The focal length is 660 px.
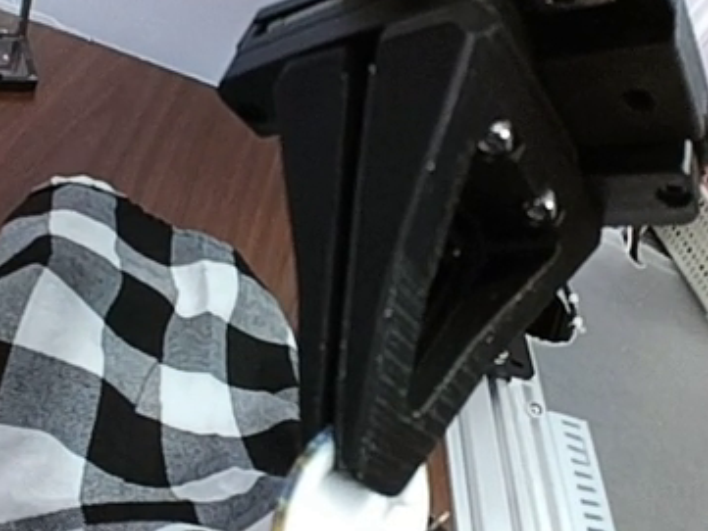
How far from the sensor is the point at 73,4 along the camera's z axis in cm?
55.7

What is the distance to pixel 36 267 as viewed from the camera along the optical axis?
0.265m

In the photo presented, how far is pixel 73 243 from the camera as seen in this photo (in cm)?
29.6

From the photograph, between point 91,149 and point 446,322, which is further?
point 91,149

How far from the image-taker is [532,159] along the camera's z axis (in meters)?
0.118

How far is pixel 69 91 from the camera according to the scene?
0.479 m

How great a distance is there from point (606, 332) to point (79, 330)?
18.40 inches

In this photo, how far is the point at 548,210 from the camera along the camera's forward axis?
0.125 meters

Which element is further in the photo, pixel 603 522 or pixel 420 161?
pixel 603 522

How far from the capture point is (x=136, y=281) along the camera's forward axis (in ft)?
1.048

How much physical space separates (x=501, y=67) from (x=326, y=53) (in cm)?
3.4

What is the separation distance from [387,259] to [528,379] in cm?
40.2

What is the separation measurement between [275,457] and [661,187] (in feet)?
0.733

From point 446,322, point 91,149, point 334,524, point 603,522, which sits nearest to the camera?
point 334,524

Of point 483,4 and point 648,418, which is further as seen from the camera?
point 648,418

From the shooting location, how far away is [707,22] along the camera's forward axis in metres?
0.377

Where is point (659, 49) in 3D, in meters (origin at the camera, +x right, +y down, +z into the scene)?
(0.053, -0.038, 0.103)

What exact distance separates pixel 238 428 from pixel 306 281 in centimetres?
21.6

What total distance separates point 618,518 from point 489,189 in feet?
1.228

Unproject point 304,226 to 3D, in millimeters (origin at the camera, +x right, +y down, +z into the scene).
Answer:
(-8, -7, 114)

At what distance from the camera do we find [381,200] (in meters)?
0.104

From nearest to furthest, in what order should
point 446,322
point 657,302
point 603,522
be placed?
1. point 446,322
2. point 603,522
3. point 657,302

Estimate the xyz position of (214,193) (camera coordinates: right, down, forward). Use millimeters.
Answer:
(-102, -53, 474)
